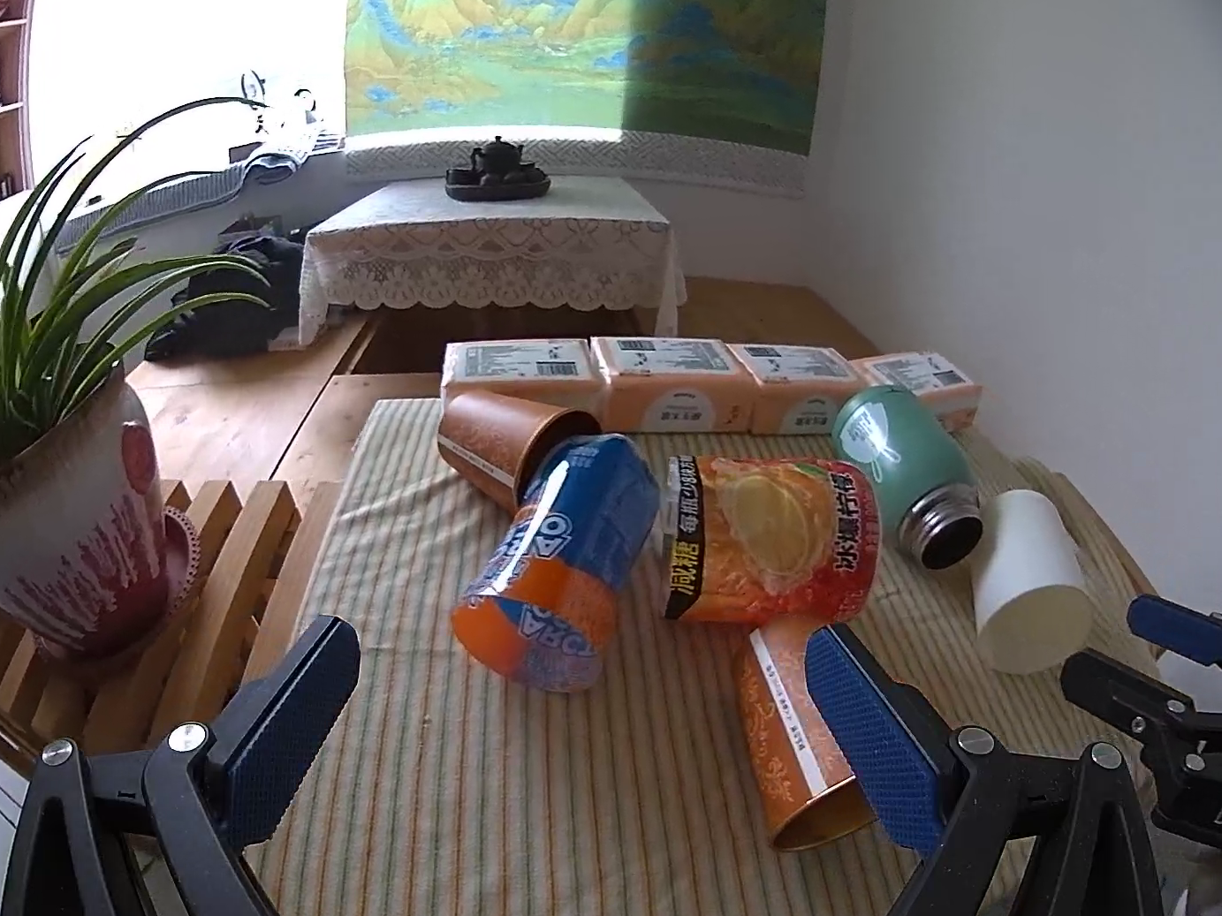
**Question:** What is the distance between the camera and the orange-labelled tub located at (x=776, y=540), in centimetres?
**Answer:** 22.3cm from the camera.

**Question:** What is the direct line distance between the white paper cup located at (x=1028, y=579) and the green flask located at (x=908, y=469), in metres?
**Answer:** About 0.104m, straight-line.

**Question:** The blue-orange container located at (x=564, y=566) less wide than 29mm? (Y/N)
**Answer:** N

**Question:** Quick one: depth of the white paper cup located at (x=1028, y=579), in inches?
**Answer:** Looks like 8.3in.

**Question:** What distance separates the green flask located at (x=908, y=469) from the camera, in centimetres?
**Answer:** 28.8cm or so.

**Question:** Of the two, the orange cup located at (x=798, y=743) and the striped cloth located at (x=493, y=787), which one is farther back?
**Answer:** Farther: the striped cloth

